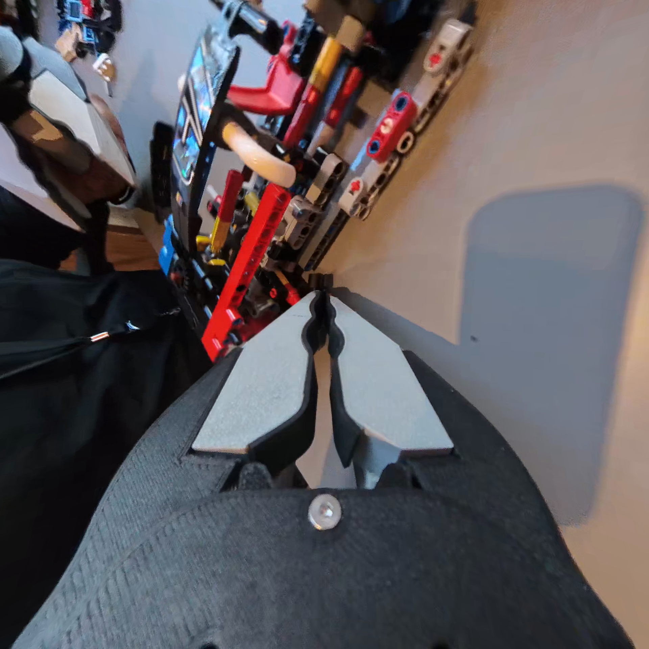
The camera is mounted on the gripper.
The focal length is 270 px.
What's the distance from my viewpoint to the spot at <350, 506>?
That's 5.1 centimeters.
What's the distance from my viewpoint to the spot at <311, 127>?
That's 13.0 centimeters.
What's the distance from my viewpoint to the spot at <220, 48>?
That's 9.8 centimeters.
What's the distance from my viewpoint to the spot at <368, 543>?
That's 4.6 centimeters.
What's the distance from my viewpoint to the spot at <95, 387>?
That's 27.4 centimeters.
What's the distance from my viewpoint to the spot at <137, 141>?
That's 30.1 centimeters.
